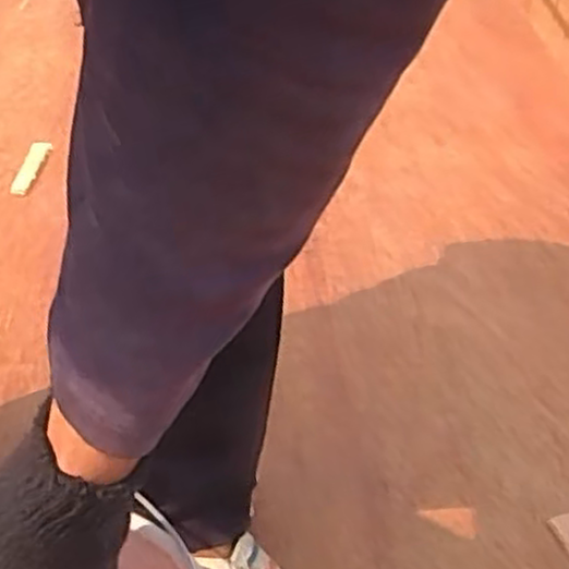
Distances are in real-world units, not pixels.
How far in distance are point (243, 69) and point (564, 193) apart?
1.053 meters

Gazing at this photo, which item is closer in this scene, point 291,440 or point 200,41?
point 200,41

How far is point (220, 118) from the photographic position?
0.793 ft

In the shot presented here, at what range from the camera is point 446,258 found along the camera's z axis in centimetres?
101.7

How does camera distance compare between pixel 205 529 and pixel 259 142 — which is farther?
pixel 205 529

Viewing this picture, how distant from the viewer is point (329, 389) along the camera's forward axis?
0.813 metres

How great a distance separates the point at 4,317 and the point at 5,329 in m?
0.021

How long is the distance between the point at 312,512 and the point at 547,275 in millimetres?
497

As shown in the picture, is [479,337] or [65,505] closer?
[65,505]

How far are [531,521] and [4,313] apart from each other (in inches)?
22.90

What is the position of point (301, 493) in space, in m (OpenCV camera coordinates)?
(0.015, 0.185, 0.697)

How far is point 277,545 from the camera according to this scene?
653 mm

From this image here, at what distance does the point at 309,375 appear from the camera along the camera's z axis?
2.695 ft

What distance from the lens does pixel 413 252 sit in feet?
3.354

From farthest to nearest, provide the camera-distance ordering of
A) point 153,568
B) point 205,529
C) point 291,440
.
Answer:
1. point 291,440
2. point 205,529
3. point 153,568

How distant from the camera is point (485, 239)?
42.49 inches

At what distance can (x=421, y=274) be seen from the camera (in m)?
0.982

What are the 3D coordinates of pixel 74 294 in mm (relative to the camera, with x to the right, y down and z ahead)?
(-79, 4, 301)

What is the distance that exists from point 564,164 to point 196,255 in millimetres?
1114

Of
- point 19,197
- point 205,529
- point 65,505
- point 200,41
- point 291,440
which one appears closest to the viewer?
point 200,41

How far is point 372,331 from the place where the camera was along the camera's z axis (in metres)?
0.894

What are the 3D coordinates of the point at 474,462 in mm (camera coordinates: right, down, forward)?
(178, 168, 750)

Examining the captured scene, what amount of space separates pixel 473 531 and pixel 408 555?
2.66 inches
